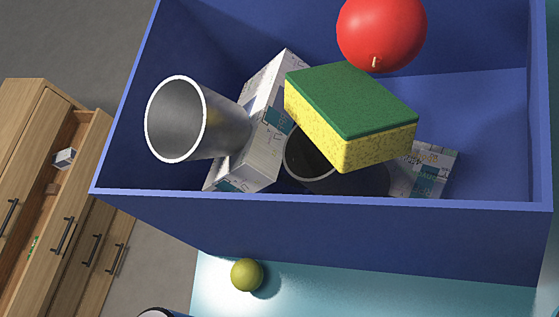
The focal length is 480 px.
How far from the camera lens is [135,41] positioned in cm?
230.6

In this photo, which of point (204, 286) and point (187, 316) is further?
point (204, 286)

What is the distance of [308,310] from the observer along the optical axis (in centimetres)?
54.4

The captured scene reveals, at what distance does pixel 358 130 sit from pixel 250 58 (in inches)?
12.19

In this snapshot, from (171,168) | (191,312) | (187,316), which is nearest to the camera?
(187,316)

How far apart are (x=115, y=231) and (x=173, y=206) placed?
139.3 cm

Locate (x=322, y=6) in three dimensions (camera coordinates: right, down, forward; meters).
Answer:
(0.048, -0.168, 0.530)

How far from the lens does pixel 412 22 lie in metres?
0.407

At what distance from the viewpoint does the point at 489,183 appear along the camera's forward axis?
1.711 feet

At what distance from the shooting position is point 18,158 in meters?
1.374

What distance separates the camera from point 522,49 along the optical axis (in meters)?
0.535

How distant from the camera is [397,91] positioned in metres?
0.617

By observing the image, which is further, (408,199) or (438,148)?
(438,148)

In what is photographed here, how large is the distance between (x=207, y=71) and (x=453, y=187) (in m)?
0.332

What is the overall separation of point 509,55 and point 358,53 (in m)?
0.230

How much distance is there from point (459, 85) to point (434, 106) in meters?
0.039

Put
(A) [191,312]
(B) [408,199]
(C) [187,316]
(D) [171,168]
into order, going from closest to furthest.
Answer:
(B) [408,199], (C) [187,316], (D) [171,168], (A) [191,312]

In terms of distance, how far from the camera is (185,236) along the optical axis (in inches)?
21.63

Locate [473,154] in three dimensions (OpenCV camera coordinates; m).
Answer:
(0.220, -0.005, 0.542)

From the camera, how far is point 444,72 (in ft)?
1.969

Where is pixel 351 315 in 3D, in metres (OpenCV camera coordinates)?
(0.079, 0.171, 0.523)

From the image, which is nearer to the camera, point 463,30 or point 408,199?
point 408,199

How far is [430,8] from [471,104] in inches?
5.26
